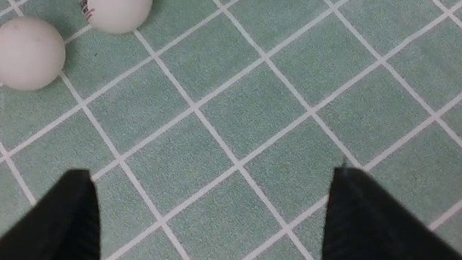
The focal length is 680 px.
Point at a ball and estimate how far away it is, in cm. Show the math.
Location: (26, 47)
Edges: (26, 17), (26, 90)
Size in the image = 90 − 17 = 73 px
Actual size ≈ 3.8 cm
Depth = focal length × actual size ÷ size in the image = 680 × 3.8 ÷ 73 = 35.4 cm
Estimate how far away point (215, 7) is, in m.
0.389
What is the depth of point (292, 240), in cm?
33.0
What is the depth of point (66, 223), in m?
0.095
